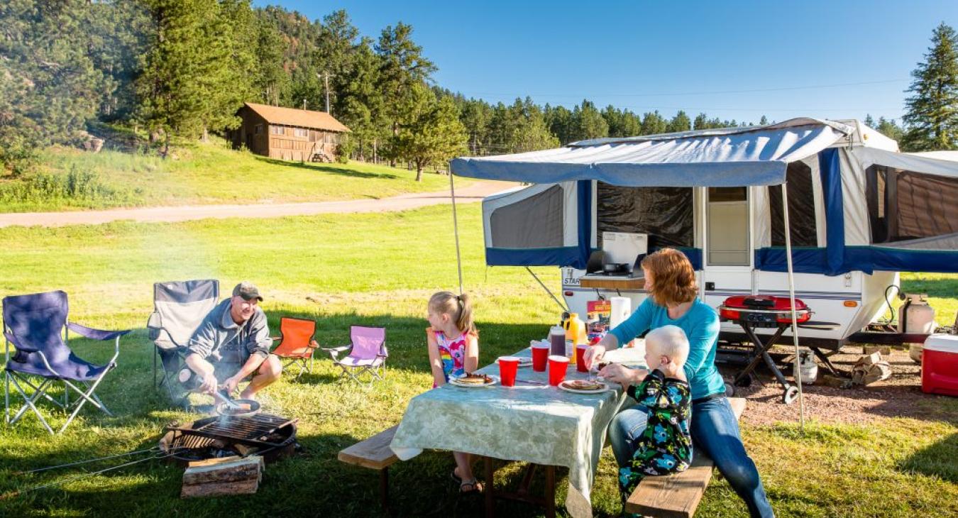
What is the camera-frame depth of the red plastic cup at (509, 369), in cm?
289.5
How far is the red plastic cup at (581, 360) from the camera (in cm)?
320.3
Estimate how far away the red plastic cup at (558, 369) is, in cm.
292.6
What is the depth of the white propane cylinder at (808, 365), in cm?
562.5
